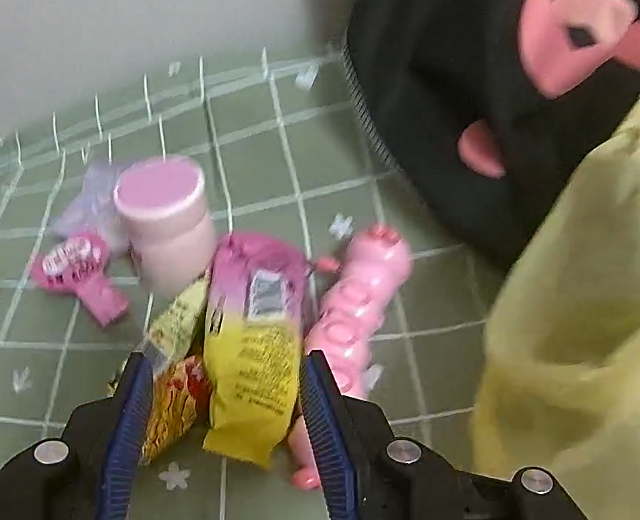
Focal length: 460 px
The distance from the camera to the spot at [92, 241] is 26.5 cm.
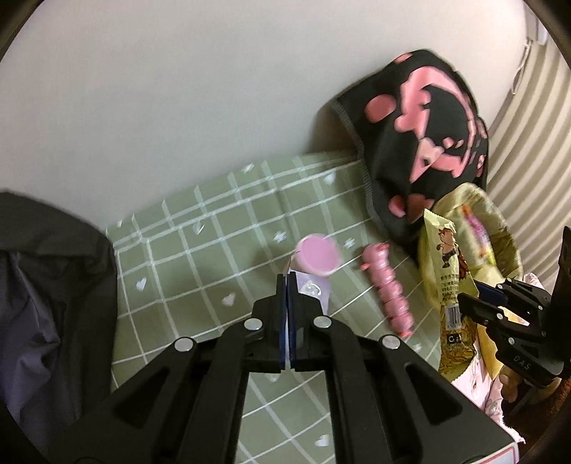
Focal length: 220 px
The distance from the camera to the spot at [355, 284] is 28.4 cm.
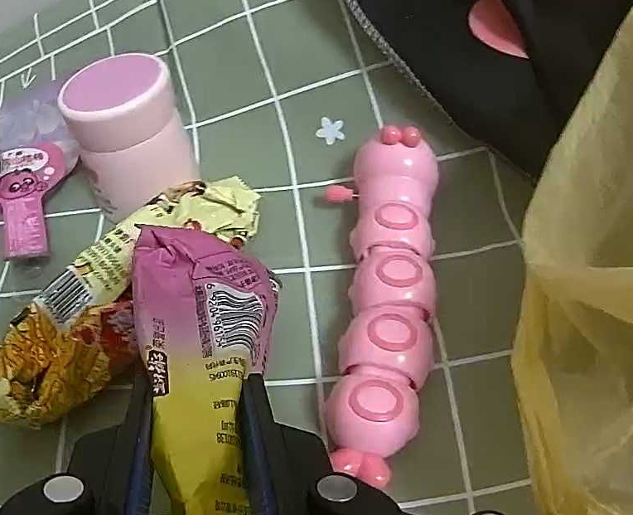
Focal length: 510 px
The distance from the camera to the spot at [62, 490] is 6.9 cm.
